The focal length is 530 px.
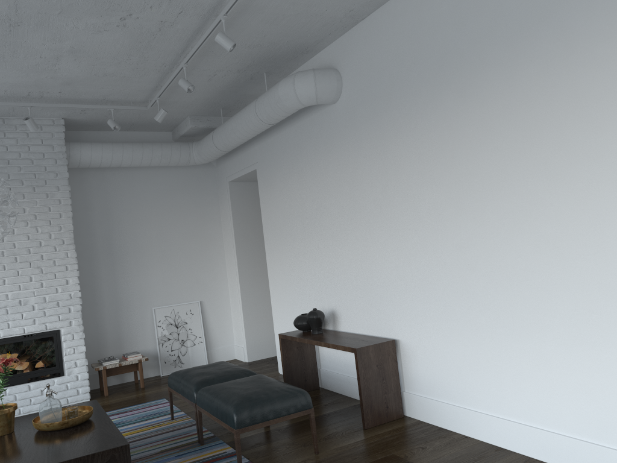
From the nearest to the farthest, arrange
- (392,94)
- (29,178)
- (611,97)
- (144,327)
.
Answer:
(611,97), (392,94), (29,178), (144,327)

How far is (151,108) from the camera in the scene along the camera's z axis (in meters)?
6.16

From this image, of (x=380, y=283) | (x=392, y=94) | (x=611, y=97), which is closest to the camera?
(x=611, y=97)

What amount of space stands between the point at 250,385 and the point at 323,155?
226 centimetres

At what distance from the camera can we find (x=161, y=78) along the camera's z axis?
205 inches

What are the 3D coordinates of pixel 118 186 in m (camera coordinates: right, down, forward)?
(-2.46, -0.58, 6.92)

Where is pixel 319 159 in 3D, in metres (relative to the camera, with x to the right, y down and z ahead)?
(0.11, -0.69, 5.14)

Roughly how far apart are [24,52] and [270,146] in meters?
2.60

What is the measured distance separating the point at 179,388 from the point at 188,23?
2961mm

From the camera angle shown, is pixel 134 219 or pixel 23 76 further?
pixel 134 219

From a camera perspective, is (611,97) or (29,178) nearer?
(611,97)

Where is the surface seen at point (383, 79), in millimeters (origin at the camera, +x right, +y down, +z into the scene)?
(590, -1192, 4205)

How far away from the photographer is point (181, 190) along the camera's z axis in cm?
733

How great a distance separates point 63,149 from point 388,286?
4.09m

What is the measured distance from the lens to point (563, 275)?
2.98 metres

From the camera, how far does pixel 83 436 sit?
3.35 meters

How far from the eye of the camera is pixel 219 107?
6.42m

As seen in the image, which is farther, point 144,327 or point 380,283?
point 144,327

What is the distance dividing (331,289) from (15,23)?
132 inches

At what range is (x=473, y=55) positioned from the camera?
3409 millimetres

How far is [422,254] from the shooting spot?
3.98 m

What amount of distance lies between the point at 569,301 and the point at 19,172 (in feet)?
18.2

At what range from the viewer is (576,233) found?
2.89 m
